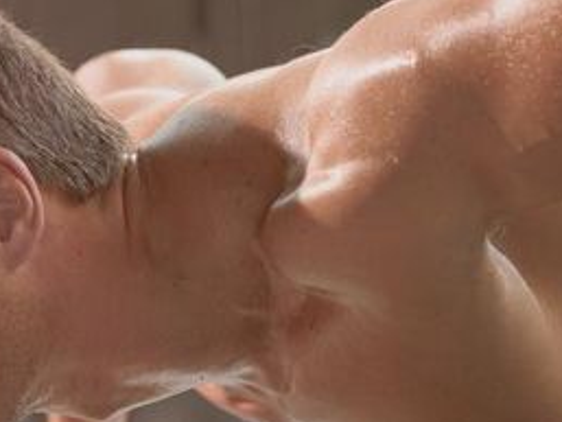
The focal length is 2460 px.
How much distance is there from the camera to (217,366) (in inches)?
63.0

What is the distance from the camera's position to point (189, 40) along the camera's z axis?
198 inches

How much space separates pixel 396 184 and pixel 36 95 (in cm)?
24

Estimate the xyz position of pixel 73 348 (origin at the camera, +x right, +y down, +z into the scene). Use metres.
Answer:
(-0.13, 0.09, 1.54)

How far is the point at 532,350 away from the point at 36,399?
320 mm

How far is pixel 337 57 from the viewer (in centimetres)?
148

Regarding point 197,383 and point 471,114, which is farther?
point 197,383

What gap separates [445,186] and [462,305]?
130 millimetres

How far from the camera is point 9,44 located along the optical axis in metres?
1.51

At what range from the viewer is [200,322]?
1571mm

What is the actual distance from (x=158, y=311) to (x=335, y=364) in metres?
0.12

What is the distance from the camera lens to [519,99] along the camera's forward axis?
1.34 m

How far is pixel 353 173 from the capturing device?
1403 millimetres

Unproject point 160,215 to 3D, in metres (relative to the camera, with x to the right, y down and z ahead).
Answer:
(-0.08, 0.00, 1.55)

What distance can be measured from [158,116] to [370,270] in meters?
0.46

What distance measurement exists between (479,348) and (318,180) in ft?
0.60

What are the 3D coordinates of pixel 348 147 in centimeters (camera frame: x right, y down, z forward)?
(4, -4, 141)

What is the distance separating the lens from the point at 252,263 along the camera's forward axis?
1547 millimetres

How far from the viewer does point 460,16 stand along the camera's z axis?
138cm
